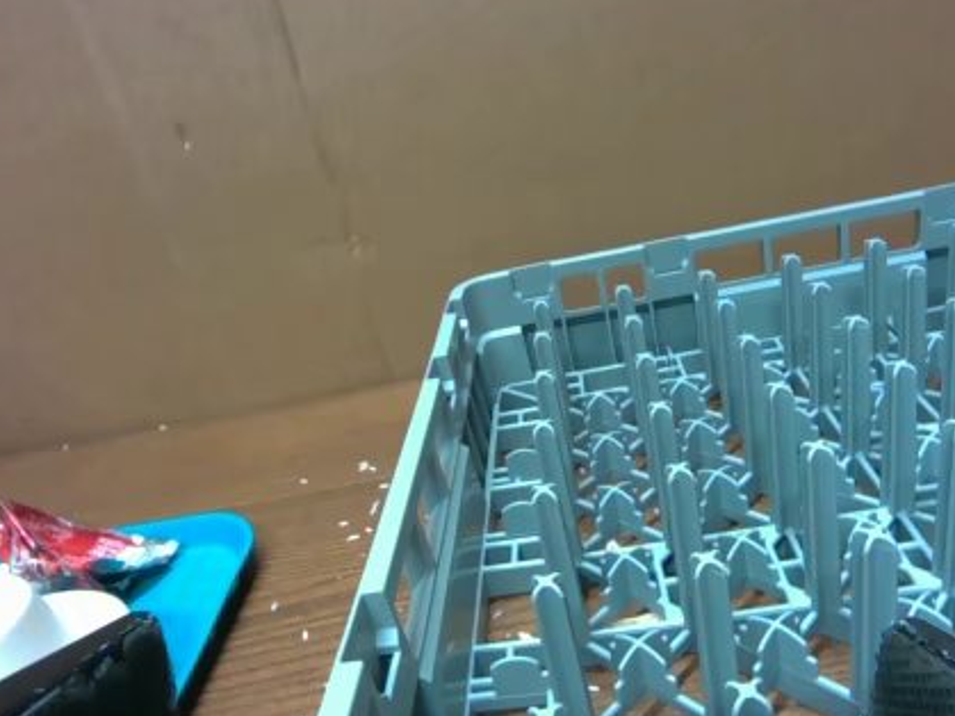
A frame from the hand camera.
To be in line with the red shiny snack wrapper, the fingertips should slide 278 mm left.
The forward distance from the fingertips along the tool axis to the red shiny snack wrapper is 280 mm.
